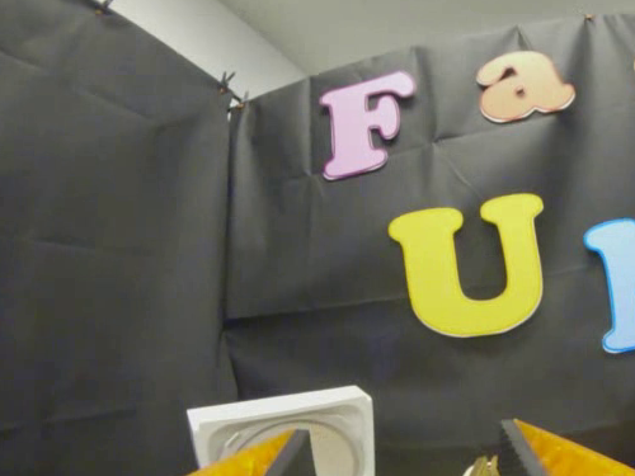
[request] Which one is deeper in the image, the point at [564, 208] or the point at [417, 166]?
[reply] point at [417, 166]
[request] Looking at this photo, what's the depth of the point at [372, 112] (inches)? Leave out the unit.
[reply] 45
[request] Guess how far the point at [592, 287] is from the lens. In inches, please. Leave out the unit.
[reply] 27
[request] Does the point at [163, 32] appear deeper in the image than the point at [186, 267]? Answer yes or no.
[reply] Yes.
